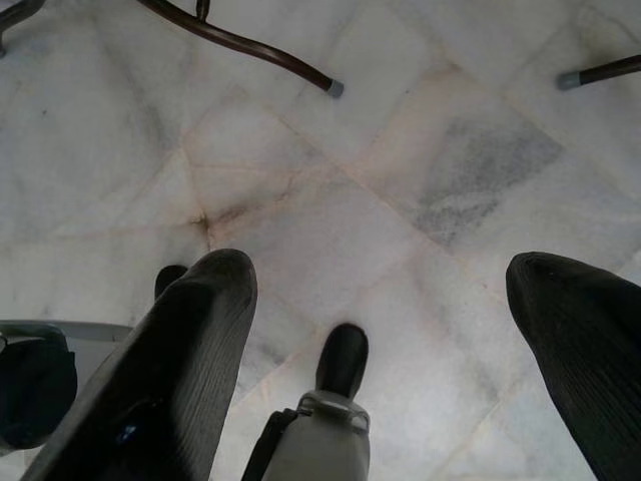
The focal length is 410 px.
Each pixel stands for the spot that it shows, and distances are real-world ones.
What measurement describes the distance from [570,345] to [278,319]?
2.019ft

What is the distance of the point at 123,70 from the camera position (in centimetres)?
73.5

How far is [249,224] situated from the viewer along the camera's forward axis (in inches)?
27.13

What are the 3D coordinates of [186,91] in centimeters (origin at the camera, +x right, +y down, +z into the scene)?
(-23.8, -26.2, 71.9)

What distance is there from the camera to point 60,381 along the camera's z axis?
1.079 ft

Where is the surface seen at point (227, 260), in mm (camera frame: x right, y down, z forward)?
(-21, 5, 93)

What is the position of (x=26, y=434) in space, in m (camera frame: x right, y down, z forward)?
(-0.213, 0.142, 0.294)

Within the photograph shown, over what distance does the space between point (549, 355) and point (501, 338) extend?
0.617 meters

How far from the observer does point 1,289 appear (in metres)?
0.729

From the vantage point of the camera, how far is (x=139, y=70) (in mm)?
732

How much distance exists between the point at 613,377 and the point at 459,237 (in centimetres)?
61.8

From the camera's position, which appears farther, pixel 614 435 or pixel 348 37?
pixel 348 37

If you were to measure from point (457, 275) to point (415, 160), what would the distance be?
0.199 metres

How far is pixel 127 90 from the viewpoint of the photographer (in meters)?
0.731

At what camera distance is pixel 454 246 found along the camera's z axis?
65.5cm

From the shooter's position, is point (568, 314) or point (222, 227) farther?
point (222, 227)

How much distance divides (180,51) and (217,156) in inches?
8.23

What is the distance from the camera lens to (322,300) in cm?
66.6

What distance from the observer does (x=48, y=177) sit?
73.4 cm

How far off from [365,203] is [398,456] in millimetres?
408
